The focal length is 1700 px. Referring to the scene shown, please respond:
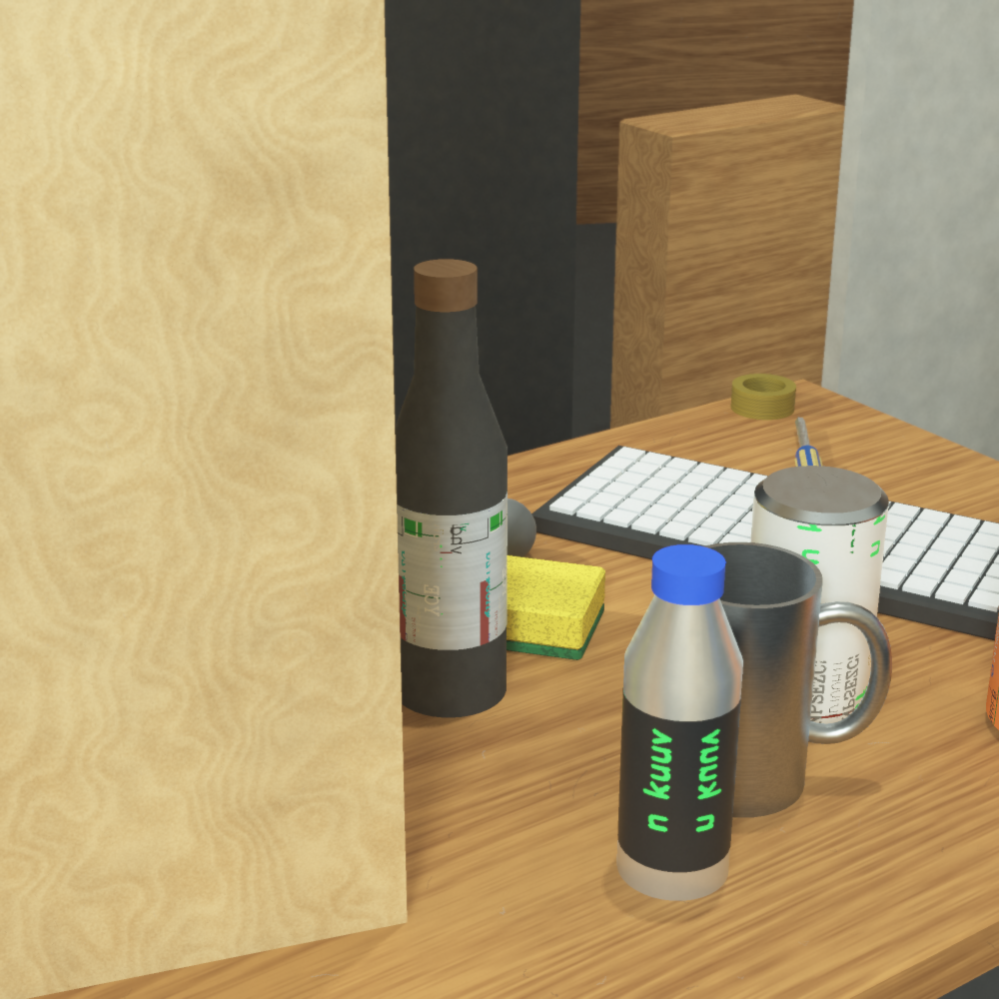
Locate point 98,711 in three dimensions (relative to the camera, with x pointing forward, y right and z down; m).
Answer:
(0.643, -0.151, 0.080)

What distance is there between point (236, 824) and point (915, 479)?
633mm

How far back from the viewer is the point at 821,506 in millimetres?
825

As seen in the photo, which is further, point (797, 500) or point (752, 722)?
point (797, 500)

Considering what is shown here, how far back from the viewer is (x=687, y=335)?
7.599ft

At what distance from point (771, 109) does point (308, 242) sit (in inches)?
72.28

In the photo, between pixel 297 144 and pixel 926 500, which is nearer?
pixel 297 144

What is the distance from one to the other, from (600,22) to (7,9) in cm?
347.9

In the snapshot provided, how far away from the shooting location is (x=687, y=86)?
13.008 feet

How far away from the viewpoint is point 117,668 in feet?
2.094

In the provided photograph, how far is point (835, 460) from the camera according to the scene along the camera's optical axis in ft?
3.903

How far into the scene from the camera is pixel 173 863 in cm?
68.0

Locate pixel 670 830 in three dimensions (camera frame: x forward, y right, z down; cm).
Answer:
(72.7, 7.3, 14.1)

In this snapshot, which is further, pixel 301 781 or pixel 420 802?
pixel 420 802

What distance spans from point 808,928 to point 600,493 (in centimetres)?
42.1

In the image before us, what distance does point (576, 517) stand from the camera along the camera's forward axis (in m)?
1.068

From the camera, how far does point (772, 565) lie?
0.811 metres
